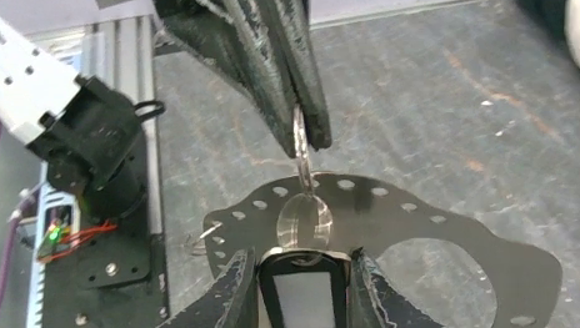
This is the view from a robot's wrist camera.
[request] What's the depth to the surface at x=579, y=278?
(1) 13.5 cm
(2) 31.6 cm
(3) 48.4 cm
(4) 20.6 cm
[reply] 3
[request] How far does the camera sit from the surface at x=416, y=14?
(1) 138.8 cm
(2) 73.6 cm
[reply] 2
[request] How far off is the surface at x=261, y=60 from whoever took this picture?
(1) 3.5 cm
(2) 13.0 cm
(3) 5.5 cm
(4) 8.4 cm
[reply] 2
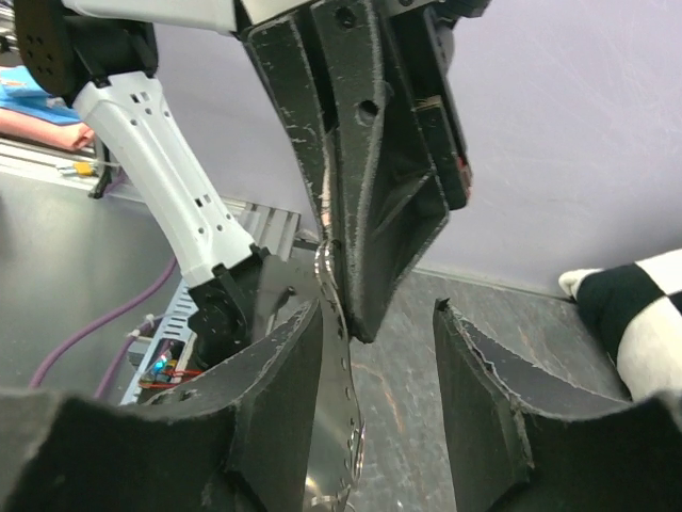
[request] What's the depth to the surface at x=523, y=131?
(1) 66.9 cm
(2) 33.5 cm
[reply] 1
[request] How far does the camera sit from the surface at x=469, y=347?
(1) 18.3 cm
(2) 5.6 cm
(3) 10.2 cm
[reply] 3
[request] How far off is the surface at x=428, y=449 from whoever took this picture?
(1) 31.8 cm
(2) 50.8 cm
(3) 81.2 cm
[reply] 2
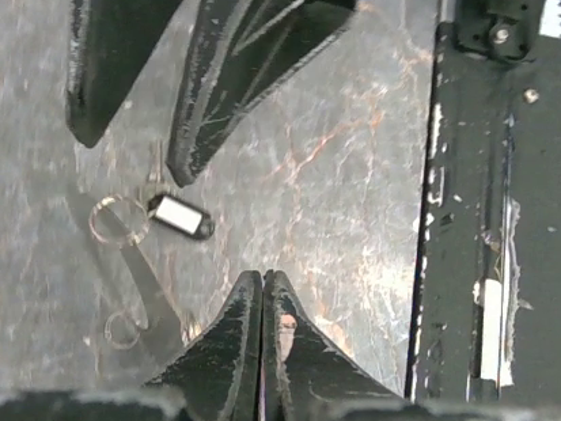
[request] What's the depth to the surface at x=14, y=360?
(1) 56.5 cm
(2) 36.5 cm
[reply] 2
[request] How far does the camera sit from the surface at x=34, y=275?
(1) 8.7 cm
(2) 18.2 cm
(3) 38.1 cm
(4) 4.1 cm
[reply] 3
[request] How far off is the surface at x=31, y=7 from whoever took this picture?
(1) 21.6 cm
(2) 30.7 cm
(3) 43.7 cm
(4) 62.1 cm
[reply] 3
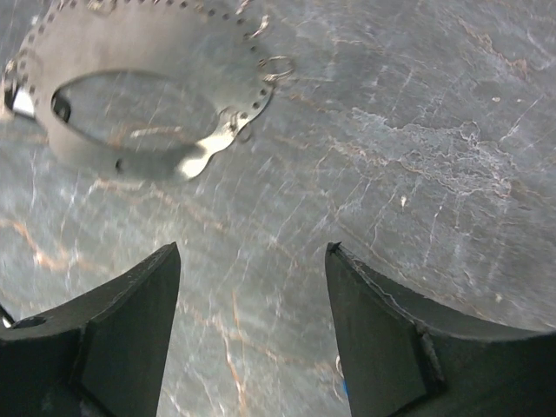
[request] What's the depth to the surface at x=269, y=33?
(1) 11.1 cm
(2) 22.7 cm
(3) 32.5 cm
(4) 15.9 cm
[reply] 2
[request] How far does the camera sit from the surface at x=27, y=249?
(1) 5.7 cm
(2) 2.8 cm
(3) 24.0 cm
(4) 11.7 cm
[reply] 3
[request] How far off is the surface at x=397, y=299 from whoever took this picture?
(1) 9.1 cm
(2) 14.2 cm
(3) 5.8 cm
[reply] 1
